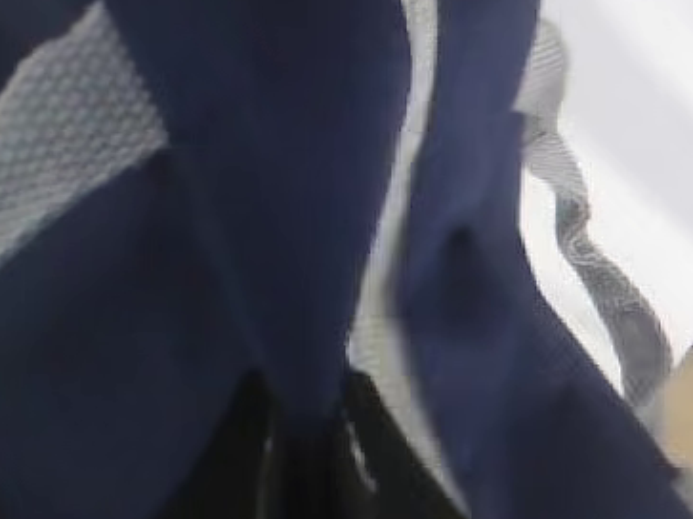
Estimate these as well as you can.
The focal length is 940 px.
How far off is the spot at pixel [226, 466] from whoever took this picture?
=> About 0.092 metres from the camera.
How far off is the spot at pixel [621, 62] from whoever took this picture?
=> About 0.444 metres from the camera.
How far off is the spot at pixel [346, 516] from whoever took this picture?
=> About 0.087 metres from the camera.
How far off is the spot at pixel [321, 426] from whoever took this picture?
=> About 0.102 metres from the camera.
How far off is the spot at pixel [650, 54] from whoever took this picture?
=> About 0.452 metres from the camera.
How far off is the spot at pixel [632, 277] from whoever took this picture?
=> About 0.437 metres from the camera.
